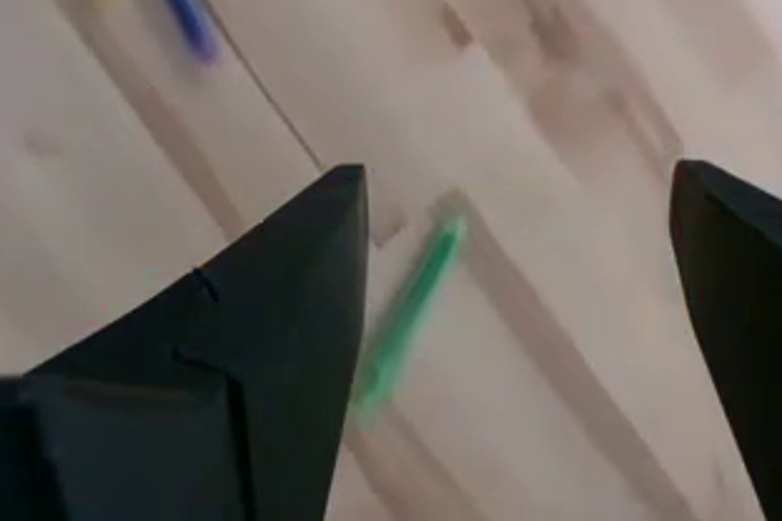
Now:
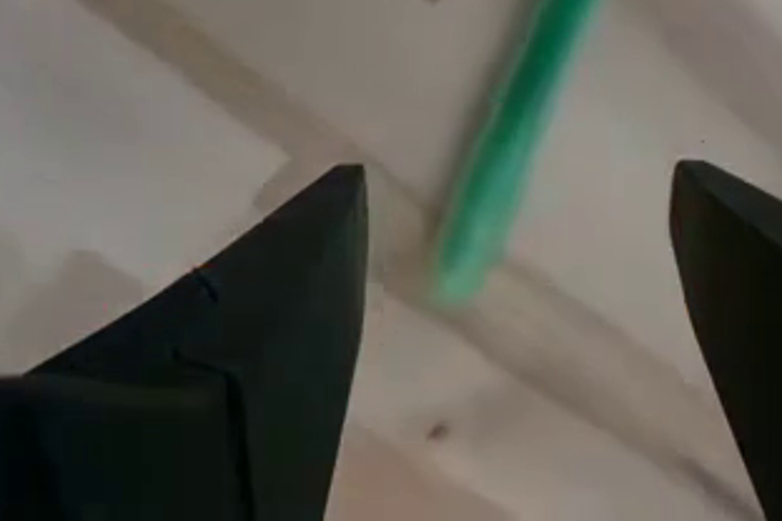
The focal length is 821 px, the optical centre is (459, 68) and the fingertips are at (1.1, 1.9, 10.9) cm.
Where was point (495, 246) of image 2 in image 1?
[390, 386]
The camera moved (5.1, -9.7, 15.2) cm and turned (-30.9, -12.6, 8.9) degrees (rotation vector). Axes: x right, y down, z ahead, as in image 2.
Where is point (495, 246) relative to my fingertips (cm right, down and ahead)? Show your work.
Same point in image 1: (390, 386)
Lens distortion: small
Without the rotation = (390, 386) rotated by (30.9, 12.6, -8.9) degrees = (588, -80)
Disparity in y = -80 - 246 = -326 px
Pixels from centre = -80 - 68 = -148 px
Depth = (focal length · move down - pixels from centre · move ahead) / disparity = (821 · (-9.7) - (-148) · 15.2) / (-326) = (-7963.7 - (-2249.6)) / (-326) = -5714.1 / (-326) = 17.5 cm
Right of the camera = (x - centre x) · depth / focal length = (495 - 459) · 17.5 / 821 = 0.8 cm
Down from the camera = (y - centre y) · depth / focal length = (246 - 68) · 17.5 / 821 = 3.8 cm
Offset = (right, down, depth) - fingertips = (0.8, 3.8, 17.5) - (1.1, 1.9, 10.9) = (-0.3, 1.9, 6.6) cm
Between the fingers? no
